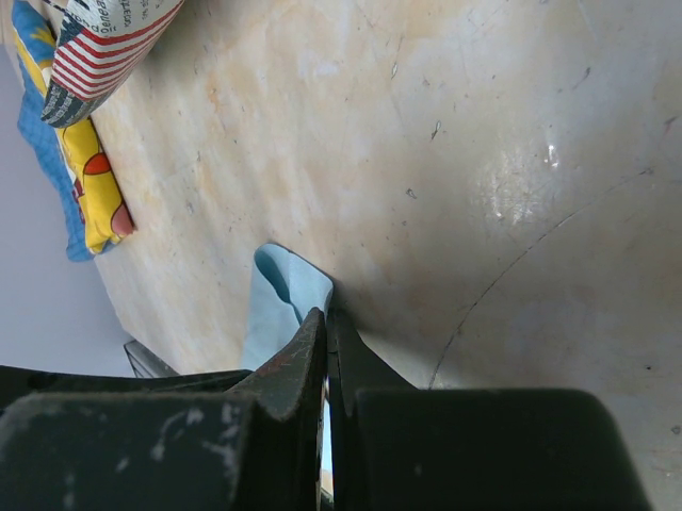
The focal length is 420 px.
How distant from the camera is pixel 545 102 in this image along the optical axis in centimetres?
7.4

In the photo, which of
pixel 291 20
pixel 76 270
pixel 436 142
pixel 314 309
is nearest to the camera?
pixel 436 142

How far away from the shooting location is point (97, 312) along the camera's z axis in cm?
69.8

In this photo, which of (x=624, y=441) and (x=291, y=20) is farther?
(x=291, y=20)

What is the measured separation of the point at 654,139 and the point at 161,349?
1.606 feet

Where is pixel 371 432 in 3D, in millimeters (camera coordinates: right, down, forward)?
(2, 14, 34)

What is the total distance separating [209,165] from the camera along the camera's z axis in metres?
0.19

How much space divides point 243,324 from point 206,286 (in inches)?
1.77

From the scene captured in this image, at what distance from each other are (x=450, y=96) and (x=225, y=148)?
0.11 meters

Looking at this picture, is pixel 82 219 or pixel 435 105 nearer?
pixel 435 105

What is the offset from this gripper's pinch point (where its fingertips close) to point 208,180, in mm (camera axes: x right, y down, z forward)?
(-60, -58, 51)

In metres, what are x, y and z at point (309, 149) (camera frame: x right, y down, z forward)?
(-0.010, -0.034, 0.131)

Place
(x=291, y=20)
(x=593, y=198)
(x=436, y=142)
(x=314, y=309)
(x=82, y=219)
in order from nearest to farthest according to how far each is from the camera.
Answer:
1. (x=593, y=198)
2. (x=436, y=142)
3. (x=291, y=20)
4. (x=314, y=309)
5. (x=82, y=219)

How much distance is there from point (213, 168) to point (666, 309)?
0.569 feet

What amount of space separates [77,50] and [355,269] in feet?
0.33

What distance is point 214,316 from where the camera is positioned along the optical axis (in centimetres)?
26.8

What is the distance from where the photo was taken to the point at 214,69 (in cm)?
16.0

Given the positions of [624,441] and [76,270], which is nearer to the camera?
[624,441]

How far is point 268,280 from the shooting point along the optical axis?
18.0cm

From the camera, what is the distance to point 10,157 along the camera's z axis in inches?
24.31

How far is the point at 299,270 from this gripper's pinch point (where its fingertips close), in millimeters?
23

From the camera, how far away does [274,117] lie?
0.459ft

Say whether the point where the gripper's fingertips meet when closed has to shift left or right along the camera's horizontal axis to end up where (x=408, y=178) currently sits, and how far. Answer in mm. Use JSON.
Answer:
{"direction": "right", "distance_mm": 21}

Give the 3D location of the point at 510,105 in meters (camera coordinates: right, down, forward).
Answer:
(0.032, -0.029, 0.079)

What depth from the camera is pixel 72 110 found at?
160 millimetres

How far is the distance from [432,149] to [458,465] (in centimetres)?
7.8

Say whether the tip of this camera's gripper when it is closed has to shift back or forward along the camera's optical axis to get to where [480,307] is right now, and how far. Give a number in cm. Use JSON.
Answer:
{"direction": "back", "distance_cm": 4.8}
